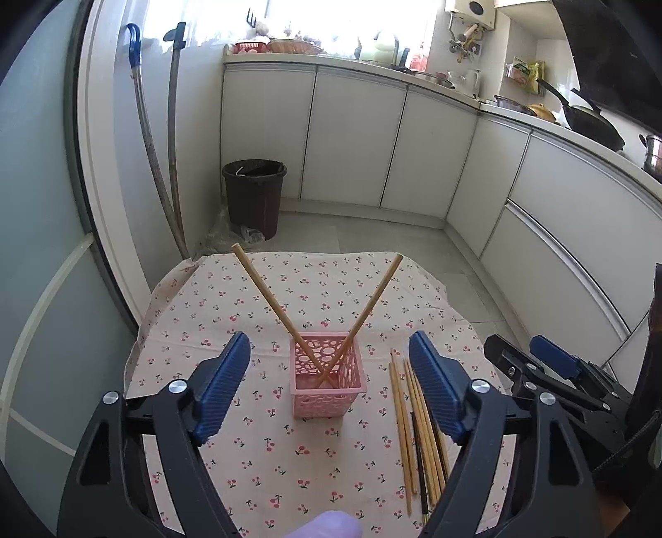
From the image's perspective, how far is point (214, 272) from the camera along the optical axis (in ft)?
1.568

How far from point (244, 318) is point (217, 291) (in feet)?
0.293

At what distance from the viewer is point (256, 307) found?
41.9cm

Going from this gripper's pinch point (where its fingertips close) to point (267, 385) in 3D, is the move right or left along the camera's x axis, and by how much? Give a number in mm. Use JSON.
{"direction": "left", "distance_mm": 87}

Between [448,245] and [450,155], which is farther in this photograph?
[448,245]

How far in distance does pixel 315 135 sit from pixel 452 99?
68.0cm

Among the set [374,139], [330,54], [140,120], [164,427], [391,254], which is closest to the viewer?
[164,427]

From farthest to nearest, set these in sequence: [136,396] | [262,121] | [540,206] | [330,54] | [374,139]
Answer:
[330,54], [374,139], [262,121], [540,206], [136,396]

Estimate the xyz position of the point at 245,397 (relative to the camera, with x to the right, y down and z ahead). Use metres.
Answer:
(-0.114, 0.171, 0.298)

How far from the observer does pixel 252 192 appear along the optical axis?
86.5 cm

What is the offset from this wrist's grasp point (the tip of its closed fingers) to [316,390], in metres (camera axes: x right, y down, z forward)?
(-0.014, 0.082, 0.097)

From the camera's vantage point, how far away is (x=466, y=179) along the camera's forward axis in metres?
1.107

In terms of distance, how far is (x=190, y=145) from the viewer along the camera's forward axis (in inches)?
27.46

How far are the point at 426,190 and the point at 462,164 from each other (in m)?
0.249

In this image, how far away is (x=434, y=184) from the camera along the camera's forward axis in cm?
118.6

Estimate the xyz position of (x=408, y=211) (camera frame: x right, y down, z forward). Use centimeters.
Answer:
(41.2, -31.0, 128.7)

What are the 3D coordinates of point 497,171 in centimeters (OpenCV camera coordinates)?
(71.8, -42.4, 87.2)

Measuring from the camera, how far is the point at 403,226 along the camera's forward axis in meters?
1.332

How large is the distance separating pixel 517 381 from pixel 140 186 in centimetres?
71.0

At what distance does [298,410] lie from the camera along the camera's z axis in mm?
266

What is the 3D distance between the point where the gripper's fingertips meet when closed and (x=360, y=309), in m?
0.325

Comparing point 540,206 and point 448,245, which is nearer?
point 540,206

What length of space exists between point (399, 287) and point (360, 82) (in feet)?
2.927

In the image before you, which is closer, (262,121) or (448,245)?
(262,121)

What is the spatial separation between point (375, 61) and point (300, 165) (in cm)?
83.3

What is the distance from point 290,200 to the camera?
1202 mm

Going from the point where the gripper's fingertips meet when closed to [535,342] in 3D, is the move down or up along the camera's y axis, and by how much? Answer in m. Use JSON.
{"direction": "down", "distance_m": 0.029}
